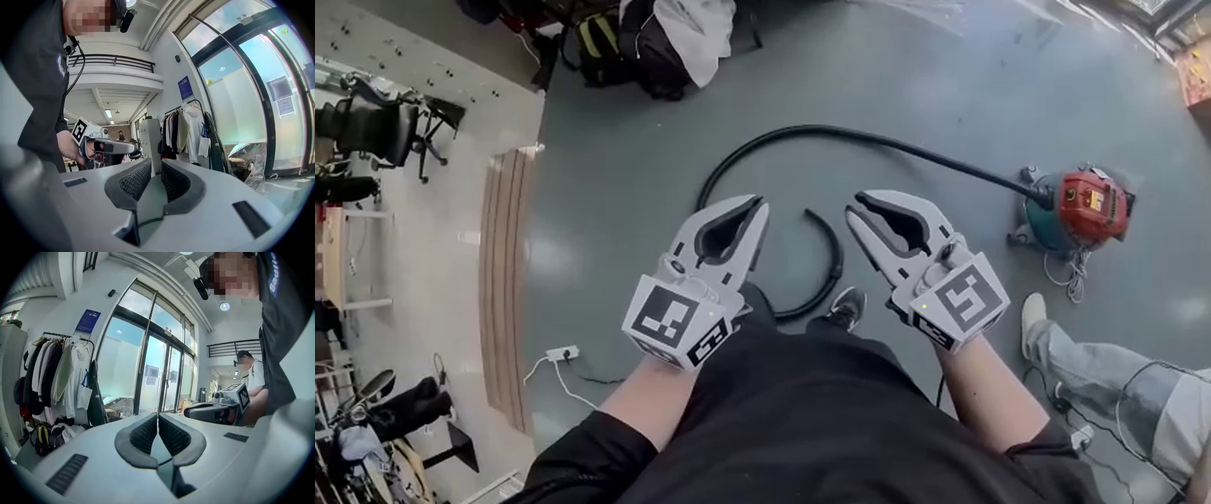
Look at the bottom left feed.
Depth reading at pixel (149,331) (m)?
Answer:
1.83 m
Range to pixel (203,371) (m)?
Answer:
3.35 m
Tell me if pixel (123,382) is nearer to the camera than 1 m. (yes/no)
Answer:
no
